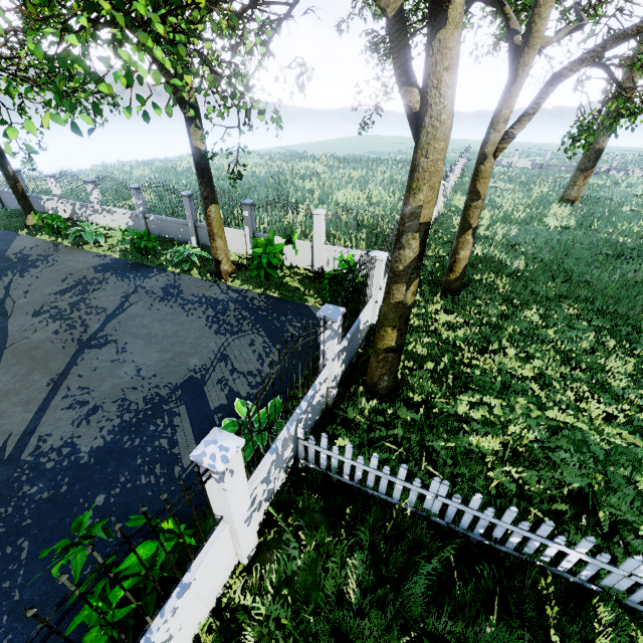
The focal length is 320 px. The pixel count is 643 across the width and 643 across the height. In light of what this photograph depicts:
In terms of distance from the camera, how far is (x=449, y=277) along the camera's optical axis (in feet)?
35.2

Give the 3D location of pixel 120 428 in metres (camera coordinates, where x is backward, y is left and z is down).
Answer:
(-6.85, 4.29, 2.28)

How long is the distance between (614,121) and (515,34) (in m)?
4.22

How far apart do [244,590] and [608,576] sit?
495 centimetres

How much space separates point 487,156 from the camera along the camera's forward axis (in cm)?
855

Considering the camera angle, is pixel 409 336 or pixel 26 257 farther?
pixel 26 257

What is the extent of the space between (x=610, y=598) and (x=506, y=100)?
9.81 meters

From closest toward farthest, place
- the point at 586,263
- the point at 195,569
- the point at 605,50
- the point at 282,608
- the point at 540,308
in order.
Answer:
the point at 195,569
the point at 282,608
the point at 605,50
the point at 540,308
the point at 586,263

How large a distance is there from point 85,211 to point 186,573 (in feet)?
67.7

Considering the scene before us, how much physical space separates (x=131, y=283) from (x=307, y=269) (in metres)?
6.96

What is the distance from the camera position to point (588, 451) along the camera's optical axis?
654 cm

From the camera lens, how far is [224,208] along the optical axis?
63.9 ft

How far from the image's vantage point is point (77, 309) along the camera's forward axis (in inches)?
425

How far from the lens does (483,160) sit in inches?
340

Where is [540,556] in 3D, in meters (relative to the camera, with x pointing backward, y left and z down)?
(-4.66, -3.17, 3.40)

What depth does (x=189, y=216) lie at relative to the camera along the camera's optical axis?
14969 mm

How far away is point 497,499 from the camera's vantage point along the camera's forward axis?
5.30 metres

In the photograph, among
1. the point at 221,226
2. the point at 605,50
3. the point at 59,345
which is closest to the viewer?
the point at 605,50

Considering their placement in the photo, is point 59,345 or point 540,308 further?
point 540,308

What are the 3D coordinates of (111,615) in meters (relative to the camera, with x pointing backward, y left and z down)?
(-3.46, 2.26, 3.16)

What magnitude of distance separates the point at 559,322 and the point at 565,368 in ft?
8.41

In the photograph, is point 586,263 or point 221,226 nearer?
point 221,226

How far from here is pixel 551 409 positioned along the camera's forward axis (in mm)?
7047
